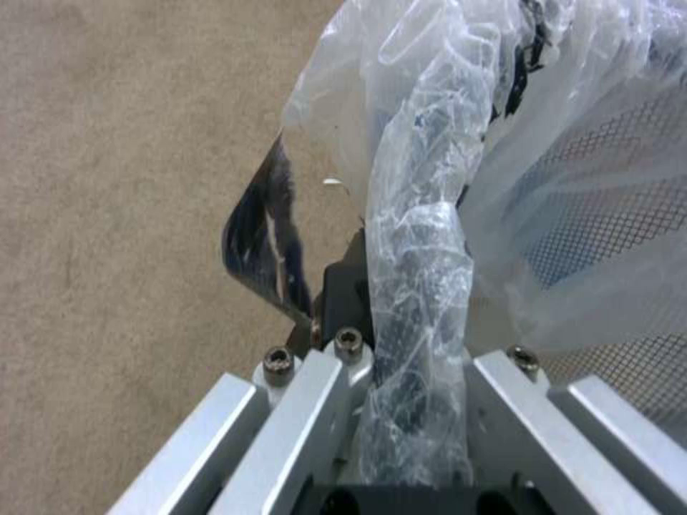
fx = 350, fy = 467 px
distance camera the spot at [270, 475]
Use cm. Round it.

7 centimetres.

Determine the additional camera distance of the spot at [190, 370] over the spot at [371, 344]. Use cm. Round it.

30 centimetres.

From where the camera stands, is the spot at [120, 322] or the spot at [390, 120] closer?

The spot at [390, 120].

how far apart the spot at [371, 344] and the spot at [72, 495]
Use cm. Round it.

40 centimetres.

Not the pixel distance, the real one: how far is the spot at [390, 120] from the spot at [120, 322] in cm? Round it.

43 centimetres.

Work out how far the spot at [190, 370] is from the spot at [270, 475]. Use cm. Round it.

39 centimetres.

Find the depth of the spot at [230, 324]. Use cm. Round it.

44 centimetres.

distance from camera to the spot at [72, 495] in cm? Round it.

34 centimetres.

